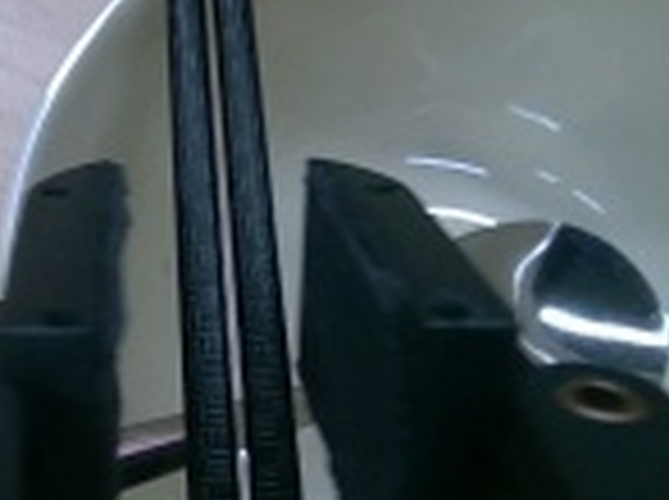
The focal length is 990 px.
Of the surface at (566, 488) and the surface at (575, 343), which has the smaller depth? surface at (566, 488)
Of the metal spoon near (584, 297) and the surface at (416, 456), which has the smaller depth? surface at (416, 456)
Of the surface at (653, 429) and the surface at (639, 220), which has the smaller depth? surface at (653, 429)
